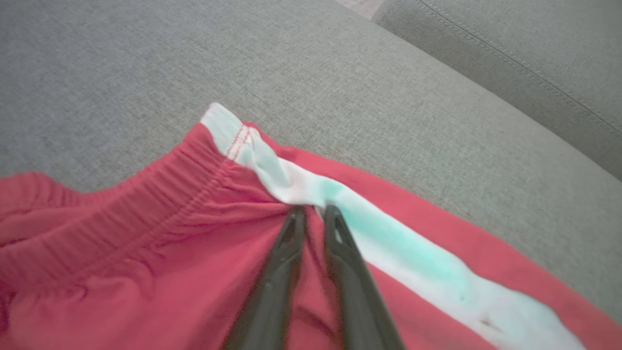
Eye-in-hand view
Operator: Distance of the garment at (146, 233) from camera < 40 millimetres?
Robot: no
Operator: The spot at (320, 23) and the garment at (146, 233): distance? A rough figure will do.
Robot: about 181 millimetres
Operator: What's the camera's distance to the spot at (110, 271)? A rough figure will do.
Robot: about 81 millimetres
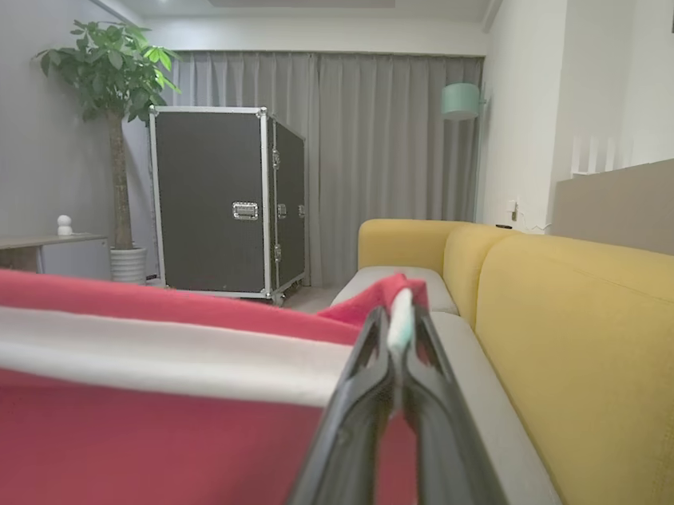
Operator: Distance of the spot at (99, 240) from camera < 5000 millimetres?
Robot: yes
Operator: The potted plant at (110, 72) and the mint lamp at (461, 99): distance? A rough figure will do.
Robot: about 2428 millimetres
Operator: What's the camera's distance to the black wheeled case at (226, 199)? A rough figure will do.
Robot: about 2583 millimetres
